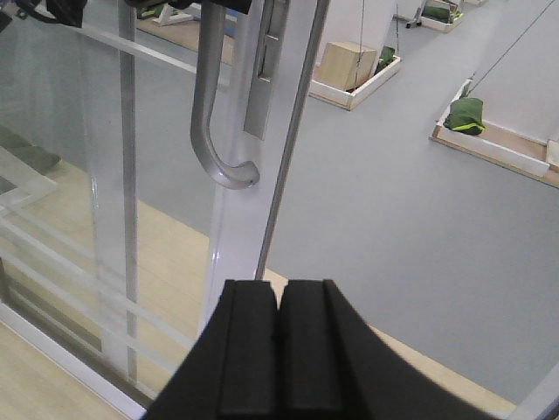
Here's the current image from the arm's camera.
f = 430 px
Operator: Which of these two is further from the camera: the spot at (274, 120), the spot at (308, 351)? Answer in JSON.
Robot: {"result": "spot at (274, 120)"}
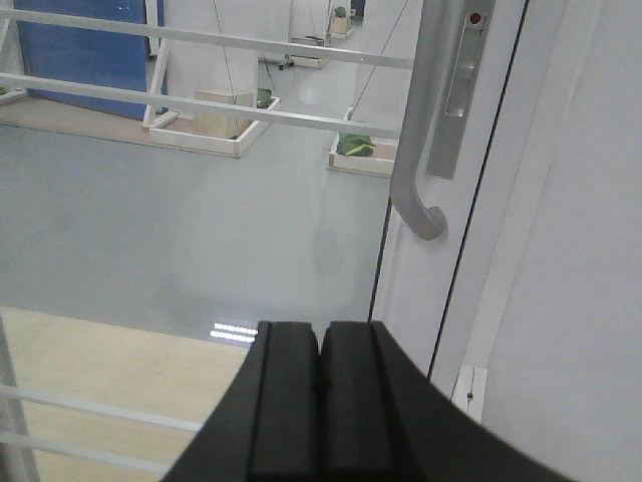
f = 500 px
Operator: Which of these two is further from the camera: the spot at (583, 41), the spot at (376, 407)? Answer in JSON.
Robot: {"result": "spot at (583, 41)"}
